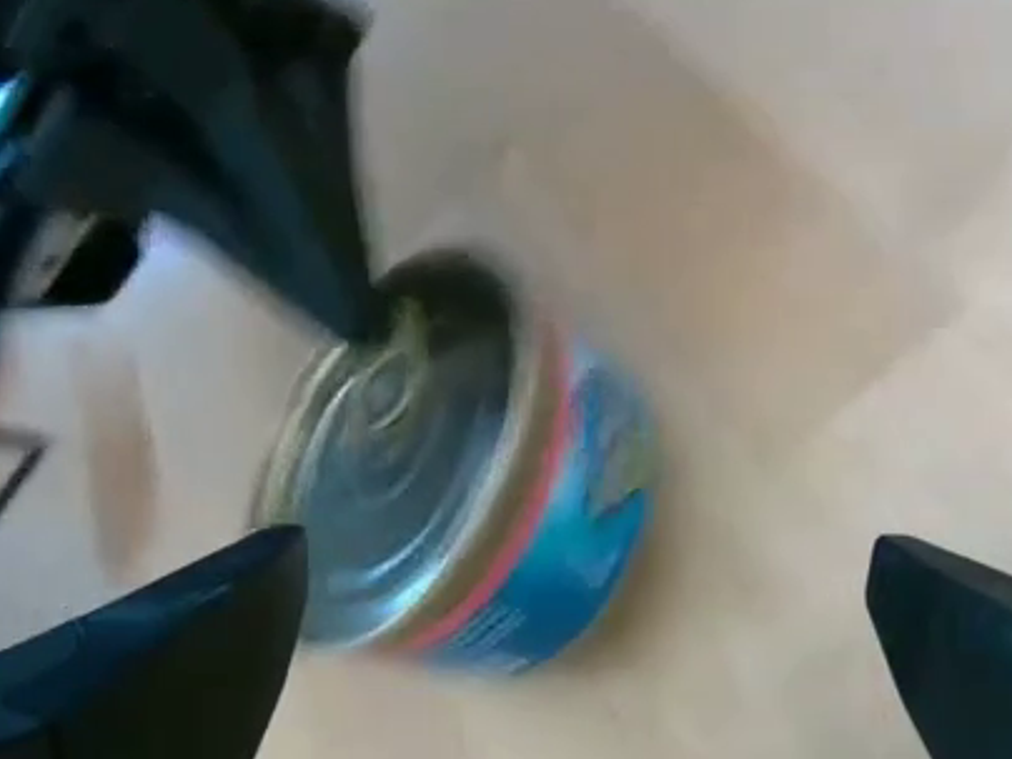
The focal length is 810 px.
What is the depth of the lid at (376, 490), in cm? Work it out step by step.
Physical size ≈ 7.2 cm
Edge pixels: (330, 642), (435, 297)
Size in pixels = √((435 − 330)² + (642 − 297)²) = 361 px
Distance = focal length × physical size ÷ size in pixels = 810 × 7.2 ÷ 361 = 16.2 cm
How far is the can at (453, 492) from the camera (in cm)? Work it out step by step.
Physical size ≈ 7.3 cm
Edge pixels: (329, 644), (580, 338)
Size in pixels = √((580 − 329)² + (644 − 338)²) = 396 px
Distance = focal length × physical size ÷ size in pixels = 810 × 7.3 ÷ 396 = 14.9 cm
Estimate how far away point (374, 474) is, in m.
0.163
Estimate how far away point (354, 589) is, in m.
0.152
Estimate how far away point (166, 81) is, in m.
0.172
